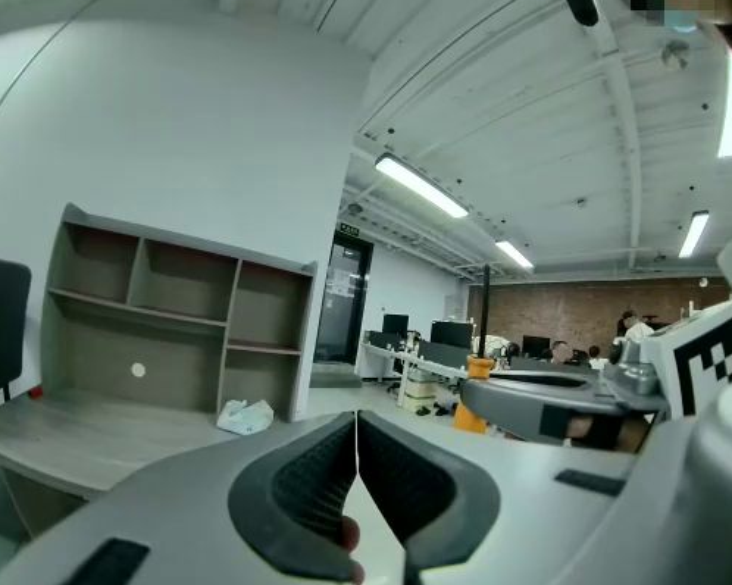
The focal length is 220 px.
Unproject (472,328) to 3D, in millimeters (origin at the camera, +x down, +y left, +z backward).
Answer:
(398, -1207, -2381)

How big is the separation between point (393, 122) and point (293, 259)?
175.1 cm

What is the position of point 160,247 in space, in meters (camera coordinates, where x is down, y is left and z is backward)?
(-0.161, 0.684, -0.570)

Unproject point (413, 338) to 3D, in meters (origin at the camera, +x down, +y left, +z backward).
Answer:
(0.700, -0.730, -3.303)

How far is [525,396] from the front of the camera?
11.1 centimetres

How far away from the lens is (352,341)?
397.9 centimetres

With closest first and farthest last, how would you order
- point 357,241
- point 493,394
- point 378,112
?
point 493,394, point 378,112, point 357,241

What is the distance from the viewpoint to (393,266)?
4.40m

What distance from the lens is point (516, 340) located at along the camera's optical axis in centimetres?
438.3

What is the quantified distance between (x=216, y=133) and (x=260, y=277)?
62.3 centimetres

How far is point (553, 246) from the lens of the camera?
325.0 cm

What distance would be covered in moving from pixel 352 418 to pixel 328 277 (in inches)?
149.40

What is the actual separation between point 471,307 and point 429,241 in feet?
7.45

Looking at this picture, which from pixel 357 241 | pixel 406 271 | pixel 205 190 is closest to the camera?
pixel 205 190

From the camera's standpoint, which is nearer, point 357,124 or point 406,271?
point 357,124

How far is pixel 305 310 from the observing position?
0.77 meters

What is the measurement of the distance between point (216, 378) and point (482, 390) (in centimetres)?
84.3

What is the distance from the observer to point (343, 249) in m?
3.98

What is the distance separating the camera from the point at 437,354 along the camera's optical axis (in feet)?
8.61

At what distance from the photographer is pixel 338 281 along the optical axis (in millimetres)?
3924

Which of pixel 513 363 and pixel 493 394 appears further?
pixel 513 363

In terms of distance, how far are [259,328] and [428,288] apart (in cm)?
446.5

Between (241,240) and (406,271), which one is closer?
(241,240)
